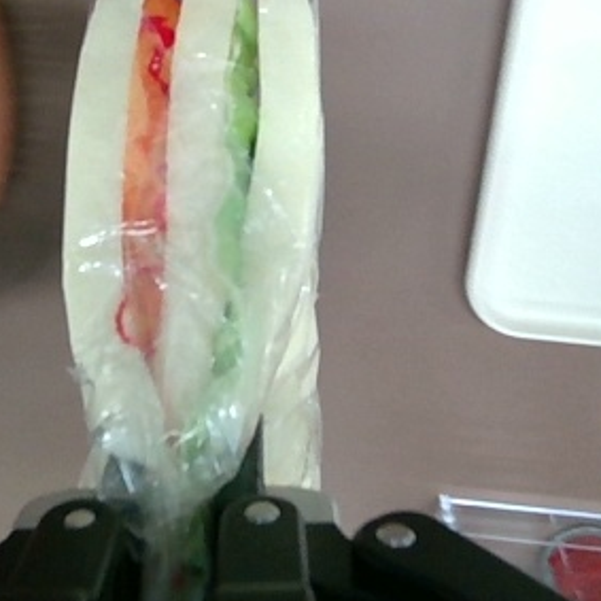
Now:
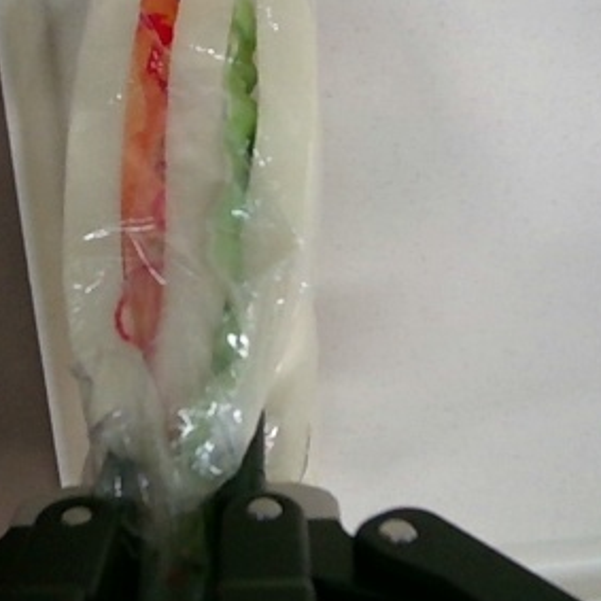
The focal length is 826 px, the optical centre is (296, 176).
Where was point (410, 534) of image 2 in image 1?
on the gripper
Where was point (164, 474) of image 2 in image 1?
moved
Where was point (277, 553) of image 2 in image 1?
on the gripper
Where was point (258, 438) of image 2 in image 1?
on the gripper
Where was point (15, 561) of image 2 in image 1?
on the gripper
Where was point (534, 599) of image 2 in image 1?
on the gripper
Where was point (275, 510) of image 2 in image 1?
on the gripper
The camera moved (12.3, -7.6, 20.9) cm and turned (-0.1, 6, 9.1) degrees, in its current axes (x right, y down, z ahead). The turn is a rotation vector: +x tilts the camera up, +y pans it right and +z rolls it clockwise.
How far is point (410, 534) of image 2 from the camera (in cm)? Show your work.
Match in image 1: it moves with the camera, so can't triangulate
Estimated depth: about 10.9 cm
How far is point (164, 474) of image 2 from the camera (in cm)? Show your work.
Match in image 1: it moved, so can't triangulate
Estimated depth: about 13.0 cm
